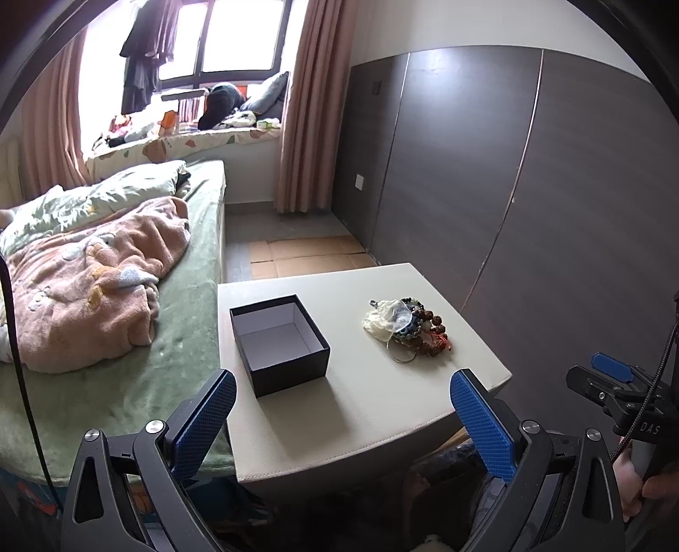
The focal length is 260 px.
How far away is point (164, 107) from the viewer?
3.750ft

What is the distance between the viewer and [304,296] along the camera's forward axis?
47.4 centimetres

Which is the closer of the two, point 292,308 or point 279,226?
point 292,308

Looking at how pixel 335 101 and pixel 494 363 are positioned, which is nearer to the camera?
pixel 494 363

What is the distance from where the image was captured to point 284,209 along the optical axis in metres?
1.73

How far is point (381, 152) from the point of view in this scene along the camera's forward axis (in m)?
1.23

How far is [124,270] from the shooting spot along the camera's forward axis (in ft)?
1.08

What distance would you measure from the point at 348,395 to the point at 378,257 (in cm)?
116.9

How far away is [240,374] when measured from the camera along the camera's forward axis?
0.32 m

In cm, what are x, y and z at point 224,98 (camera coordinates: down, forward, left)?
(-148.2, 140.0, 87.9)

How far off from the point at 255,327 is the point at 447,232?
81.0 cm

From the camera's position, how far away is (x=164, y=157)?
1.26 m

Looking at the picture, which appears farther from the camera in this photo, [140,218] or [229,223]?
[229,223]

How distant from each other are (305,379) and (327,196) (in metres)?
1.72

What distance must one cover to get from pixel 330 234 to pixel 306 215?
333 mm

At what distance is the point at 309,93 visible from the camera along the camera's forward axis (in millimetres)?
1266

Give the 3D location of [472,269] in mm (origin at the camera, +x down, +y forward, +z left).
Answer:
(-90, 826, -457)

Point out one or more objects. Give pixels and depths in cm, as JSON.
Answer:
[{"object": "black box", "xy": [280, 344], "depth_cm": 37.2}, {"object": "pale table", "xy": [369, 408], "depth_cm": 31.1}]
